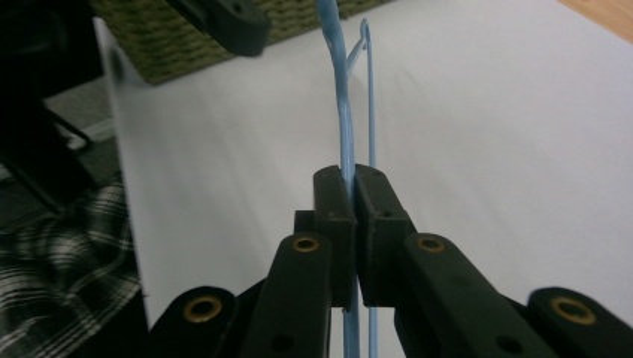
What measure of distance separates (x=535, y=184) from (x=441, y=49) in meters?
0.17

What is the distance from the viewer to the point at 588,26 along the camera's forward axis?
0.34 metres

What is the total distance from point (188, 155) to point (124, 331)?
16.4 centimetres

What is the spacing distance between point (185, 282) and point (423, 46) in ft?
1.06

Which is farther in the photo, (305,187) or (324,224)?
(305,187)

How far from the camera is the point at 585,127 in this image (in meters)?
0.28

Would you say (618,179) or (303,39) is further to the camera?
(303,39)

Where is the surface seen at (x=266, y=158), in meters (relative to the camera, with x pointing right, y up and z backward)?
(-0.045, 0.018, -0.295)

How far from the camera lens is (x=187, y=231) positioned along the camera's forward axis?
0.27 meters

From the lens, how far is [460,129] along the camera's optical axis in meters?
0.29

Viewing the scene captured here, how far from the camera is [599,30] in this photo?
0.33 metres

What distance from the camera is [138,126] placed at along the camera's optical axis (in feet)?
1.08

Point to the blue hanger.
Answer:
(347, 140)

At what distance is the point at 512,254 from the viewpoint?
0.760 feet

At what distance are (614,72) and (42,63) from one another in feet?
1.82

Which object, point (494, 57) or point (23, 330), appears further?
point (494, 57)

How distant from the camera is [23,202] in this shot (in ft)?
3.78

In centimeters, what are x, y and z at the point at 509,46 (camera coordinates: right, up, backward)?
(20.1, 13.7, -33.4)
